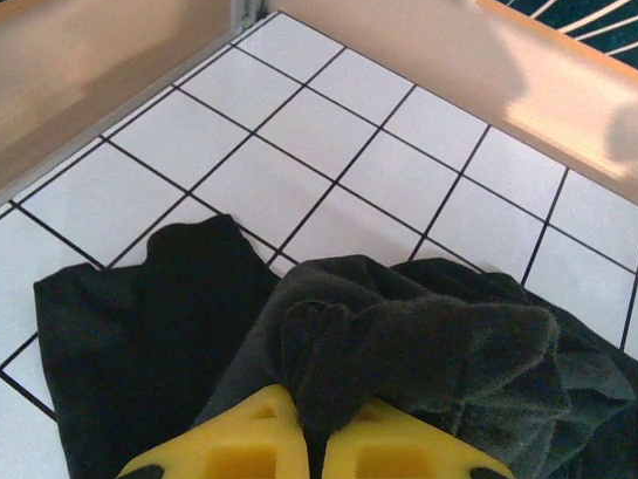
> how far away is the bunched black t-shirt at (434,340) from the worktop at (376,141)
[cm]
44.2
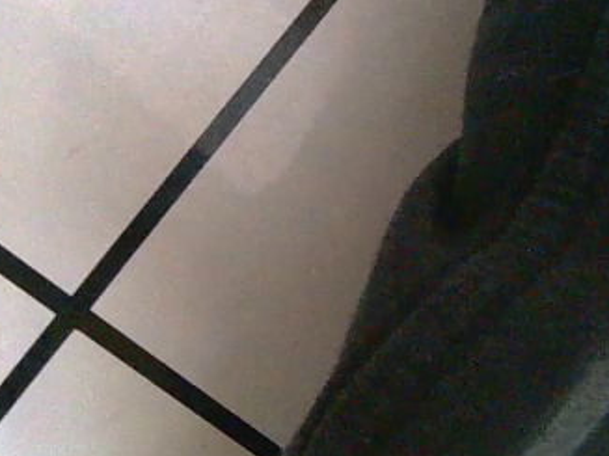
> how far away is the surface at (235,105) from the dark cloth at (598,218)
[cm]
7.4
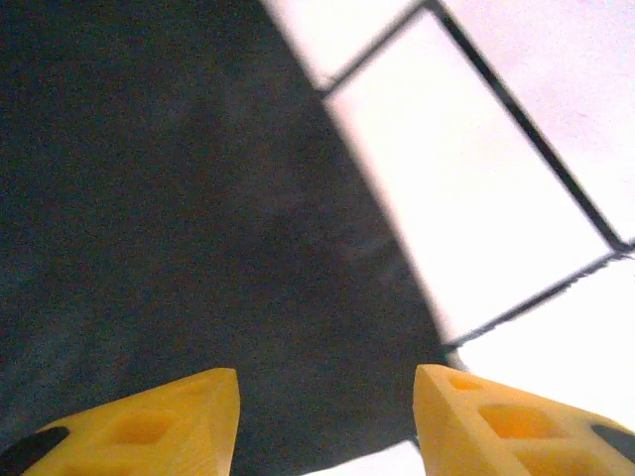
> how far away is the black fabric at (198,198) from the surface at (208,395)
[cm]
9.6
